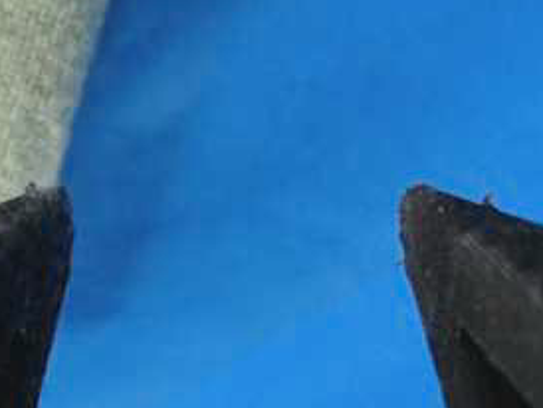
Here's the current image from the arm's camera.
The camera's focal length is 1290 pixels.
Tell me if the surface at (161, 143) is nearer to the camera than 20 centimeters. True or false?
False.

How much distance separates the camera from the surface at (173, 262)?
33.0 centimeters.

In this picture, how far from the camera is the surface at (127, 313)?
32.9 centimeters.

